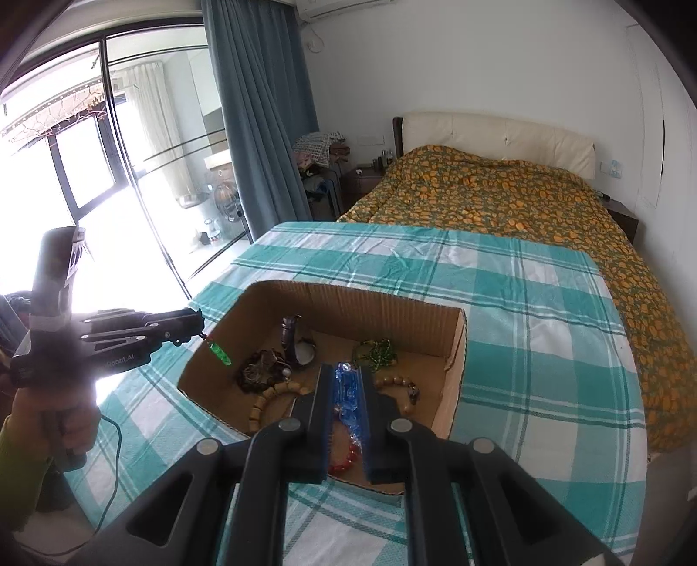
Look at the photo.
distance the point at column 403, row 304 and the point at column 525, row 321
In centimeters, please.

Approximately 21.7 centimeters.

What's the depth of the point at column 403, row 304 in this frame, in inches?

Approximately 11.7 inches.

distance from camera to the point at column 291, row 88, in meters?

Approximately 1.816 meters.

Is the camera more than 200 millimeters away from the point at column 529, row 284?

Yes.

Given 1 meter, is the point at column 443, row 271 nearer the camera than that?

Yes.

